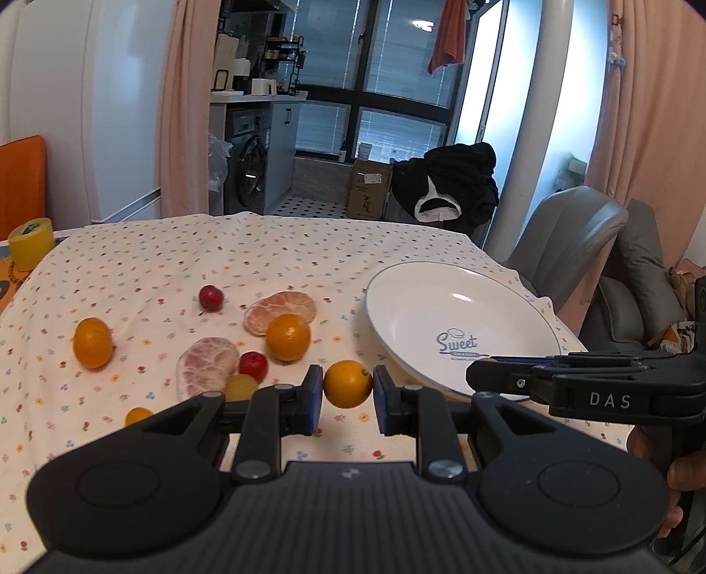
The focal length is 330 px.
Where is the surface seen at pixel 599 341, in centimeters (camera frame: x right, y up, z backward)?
(101.6, -18.8, -104.6)

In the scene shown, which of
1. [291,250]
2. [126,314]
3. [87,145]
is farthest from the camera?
[87,145]

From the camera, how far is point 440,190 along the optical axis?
45.89 inches

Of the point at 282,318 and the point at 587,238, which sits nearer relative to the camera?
the point at 282,318

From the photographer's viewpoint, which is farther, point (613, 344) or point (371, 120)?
point (371, 120)

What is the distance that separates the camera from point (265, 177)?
2.048m

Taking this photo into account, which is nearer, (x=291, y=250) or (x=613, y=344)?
(x=291, y=250)

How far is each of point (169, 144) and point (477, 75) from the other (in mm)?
2049

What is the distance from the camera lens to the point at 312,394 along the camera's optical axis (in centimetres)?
10.9

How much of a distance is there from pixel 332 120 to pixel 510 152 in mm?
1809

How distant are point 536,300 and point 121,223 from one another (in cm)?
64.3

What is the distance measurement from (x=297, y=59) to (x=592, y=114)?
87.50 inches

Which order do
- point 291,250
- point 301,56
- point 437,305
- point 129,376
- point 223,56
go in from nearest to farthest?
1. point 129,376
2. point 437,305
3. point 291,250
4. point 223,56
5. point 301,56

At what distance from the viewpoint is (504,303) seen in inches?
13.97

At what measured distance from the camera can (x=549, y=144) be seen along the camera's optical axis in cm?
101.6

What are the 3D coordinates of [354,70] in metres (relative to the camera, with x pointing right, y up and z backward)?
(0.042, 1.865, -2.270)

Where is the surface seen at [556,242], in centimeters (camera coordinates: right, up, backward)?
(75.8, 19.4, -102.8)

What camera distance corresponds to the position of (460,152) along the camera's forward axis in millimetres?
1176

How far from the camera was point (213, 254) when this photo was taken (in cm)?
37.6

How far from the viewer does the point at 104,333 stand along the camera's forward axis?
21.1cm

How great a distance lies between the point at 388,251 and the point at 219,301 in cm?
26.3

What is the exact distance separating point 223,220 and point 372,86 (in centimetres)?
249.4

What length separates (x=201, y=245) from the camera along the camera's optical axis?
394 millimetres
